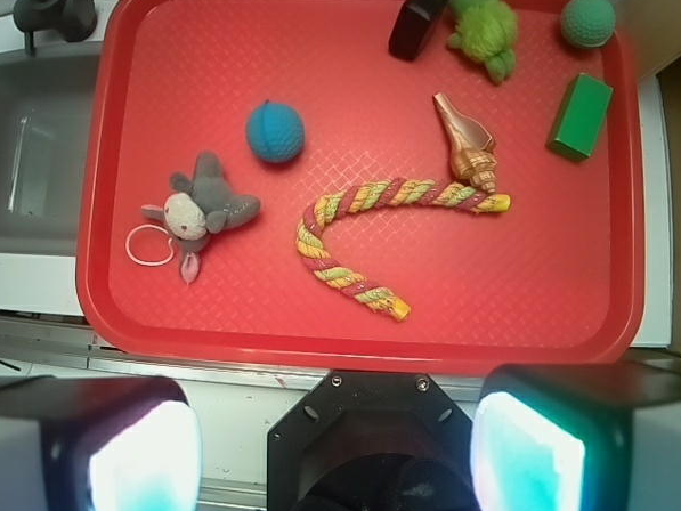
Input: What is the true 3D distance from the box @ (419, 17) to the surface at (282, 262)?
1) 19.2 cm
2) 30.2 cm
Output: 1
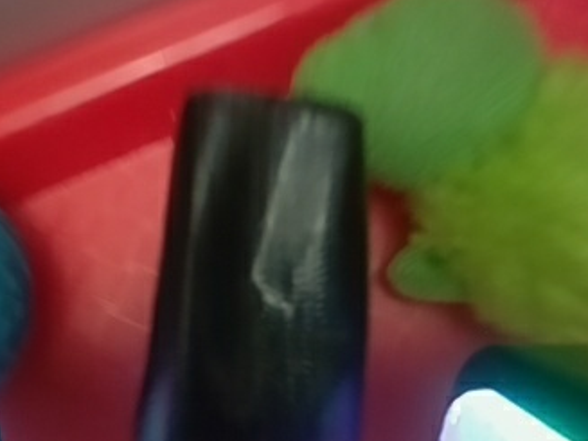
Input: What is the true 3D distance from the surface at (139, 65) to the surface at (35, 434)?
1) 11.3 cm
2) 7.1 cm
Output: 2
